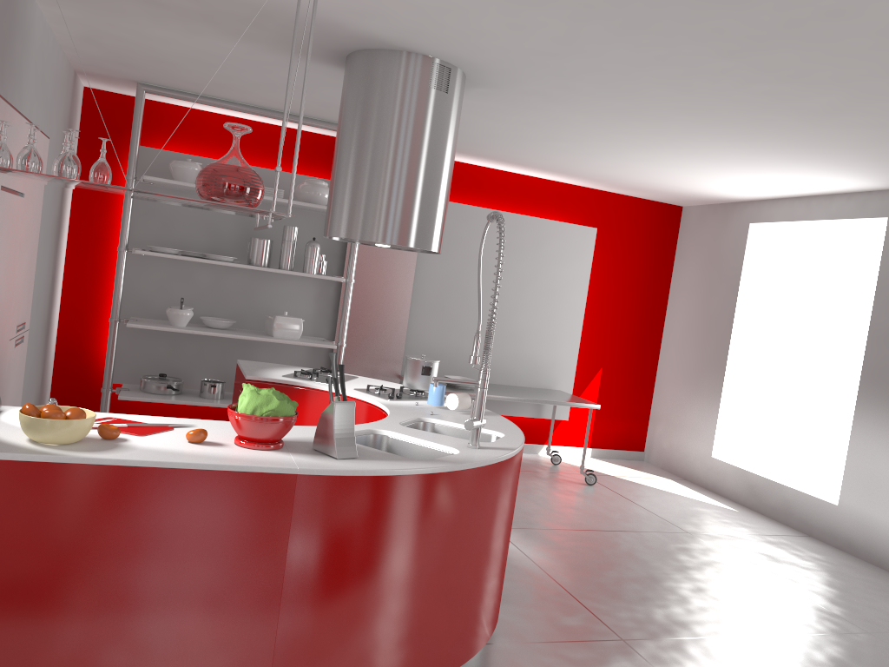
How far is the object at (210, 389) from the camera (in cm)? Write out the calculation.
Edge pixels: (199, 389), (224, 389)
Real span ≈ 18.4 cm
Span in pixels = 224 − 199 = 25 px
Focal length ≈ 770 px
Depth = focal length × real span ÷ span in pixels = 770 × 18.4 ÷ 25 = 566.7 cm
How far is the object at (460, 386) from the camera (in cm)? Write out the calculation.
Edge pixels: (446, 386), (475, 387)
Real span ≈ 23.8 cm
Span in pixels = √((475 − 446)² + (387 − 386)²) = 29 px
Depth = focal length × real span ÷ span in pixels = 770 × 23.8 ÷ 29 = 631.9 cm
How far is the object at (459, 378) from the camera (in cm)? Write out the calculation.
Edge pixels: (444, 378), (474, 380)
Real span ≈ 25.0 cm
Span in pixels = √((474 − 444)² + (380 − 378)²) = 30 px
Depth = focal length × real span ÷ span in pixels = 770 × 25.0 ÷ 30 = 641.7 cm
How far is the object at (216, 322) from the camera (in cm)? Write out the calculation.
Edge pixels: (200, 318), (235, 322)
Real span ≈ 26.9 cm
Span in pixels = √((235 − 200)² + (322 − 318)²) = 35 px
Depth = focal length × real span ÷ span in pixels = 770 × 26.9 ÷ 35 = 591.8 cm
